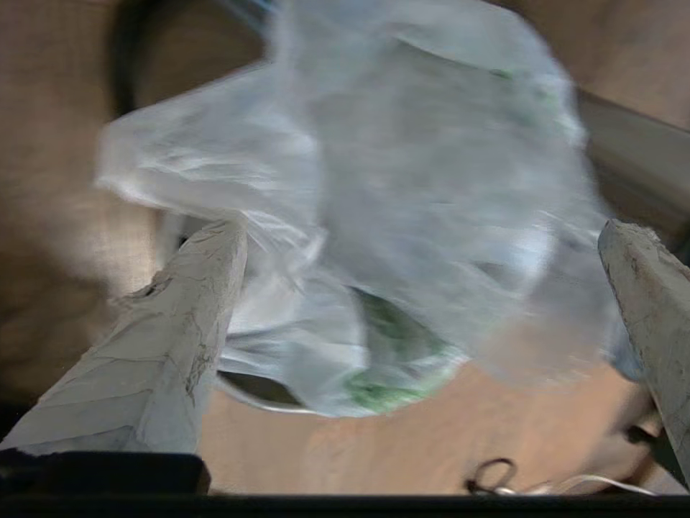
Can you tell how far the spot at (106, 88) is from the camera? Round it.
41 cm
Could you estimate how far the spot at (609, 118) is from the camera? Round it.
42 cm
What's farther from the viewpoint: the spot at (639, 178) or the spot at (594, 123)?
the spot at (594, 123)
